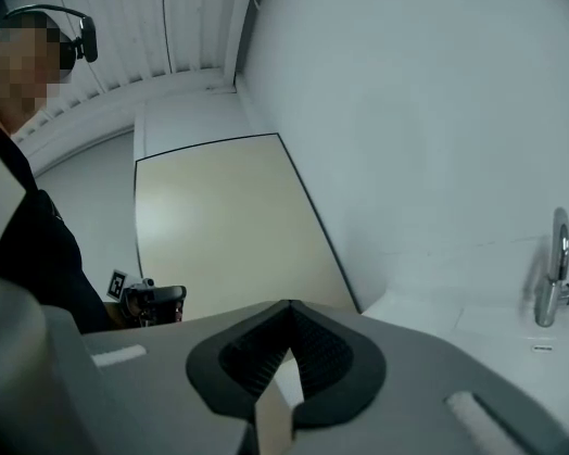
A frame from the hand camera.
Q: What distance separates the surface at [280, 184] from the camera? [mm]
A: 890 mm.
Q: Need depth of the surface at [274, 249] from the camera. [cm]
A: 76.6 cm.
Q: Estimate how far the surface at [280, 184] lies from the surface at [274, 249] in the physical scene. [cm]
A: 36.5 cm.
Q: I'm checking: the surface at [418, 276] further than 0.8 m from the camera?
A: No.
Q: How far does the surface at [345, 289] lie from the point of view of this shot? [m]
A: 0.781 m.
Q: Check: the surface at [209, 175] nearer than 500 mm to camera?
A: No.
